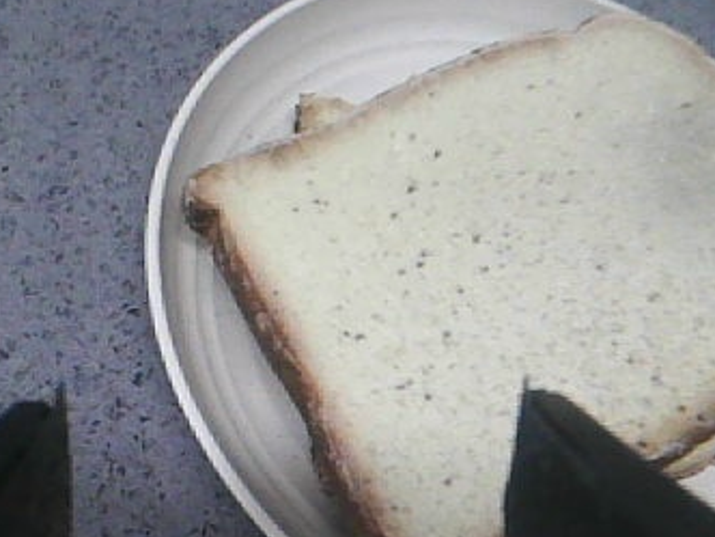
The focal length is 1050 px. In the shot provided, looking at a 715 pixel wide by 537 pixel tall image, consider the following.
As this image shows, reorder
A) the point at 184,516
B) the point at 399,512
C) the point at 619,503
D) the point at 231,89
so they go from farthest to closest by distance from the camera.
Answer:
the point at 231,89 > the point at 184,516 > the point at 399,512 > the point at 619,503

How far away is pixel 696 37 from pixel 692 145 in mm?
115

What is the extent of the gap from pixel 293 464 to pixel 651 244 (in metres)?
0.100

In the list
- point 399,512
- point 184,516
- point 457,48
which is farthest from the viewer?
point 457,48

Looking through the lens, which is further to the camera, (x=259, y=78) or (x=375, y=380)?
(x=259, y=78)

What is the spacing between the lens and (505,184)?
256 mm

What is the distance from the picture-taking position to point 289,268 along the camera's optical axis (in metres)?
0.242

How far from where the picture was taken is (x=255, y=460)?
0.251 meters

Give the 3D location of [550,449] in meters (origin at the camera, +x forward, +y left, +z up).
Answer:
(0.105, -0.019, -0.017)

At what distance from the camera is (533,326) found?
0.245 meters

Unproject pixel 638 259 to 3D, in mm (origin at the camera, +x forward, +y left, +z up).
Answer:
(254, -66, 2)

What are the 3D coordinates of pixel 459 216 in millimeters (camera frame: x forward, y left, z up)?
(252, -24, 12)

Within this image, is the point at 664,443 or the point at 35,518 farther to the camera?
the point at 664,443

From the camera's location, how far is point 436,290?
245 mm

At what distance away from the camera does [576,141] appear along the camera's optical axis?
0.263m

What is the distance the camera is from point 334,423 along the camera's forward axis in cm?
23.0

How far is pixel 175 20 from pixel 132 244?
0.077 m

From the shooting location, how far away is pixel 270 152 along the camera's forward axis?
25.1cm

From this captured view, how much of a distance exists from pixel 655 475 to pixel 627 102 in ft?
0.615

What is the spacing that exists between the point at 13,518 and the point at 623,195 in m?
0.194

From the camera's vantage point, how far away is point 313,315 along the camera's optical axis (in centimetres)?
23.8

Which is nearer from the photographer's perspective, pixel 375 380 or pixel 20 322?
pixel 375 380

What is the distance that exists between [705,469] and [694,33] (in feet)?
0.510
